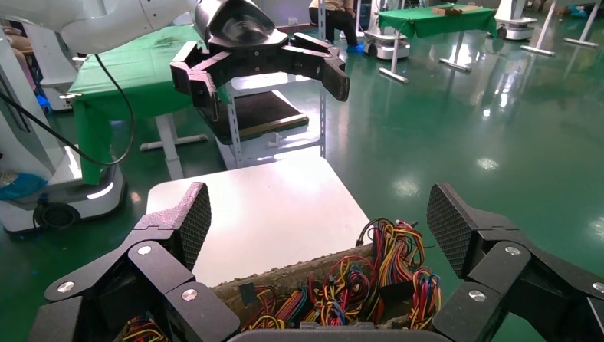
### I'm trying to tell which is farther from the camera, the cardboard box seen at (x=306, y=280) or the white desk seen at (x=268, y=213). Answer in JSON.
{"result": "white desk"}

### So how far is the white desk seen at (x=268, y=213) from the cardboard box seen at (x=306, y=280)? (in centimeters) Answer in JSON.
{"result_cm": 53.3}

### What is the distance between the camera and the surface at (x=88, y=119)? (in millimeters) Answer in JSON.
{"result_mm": 1328}

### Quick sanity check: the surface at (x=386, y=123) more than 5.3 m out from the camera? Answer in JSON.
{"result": false}

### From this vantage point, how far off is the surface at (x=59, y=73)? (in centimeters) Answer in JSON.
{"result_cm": 331.2}

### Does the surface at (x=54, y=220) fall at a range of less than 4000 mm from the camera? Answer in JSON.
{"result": true}

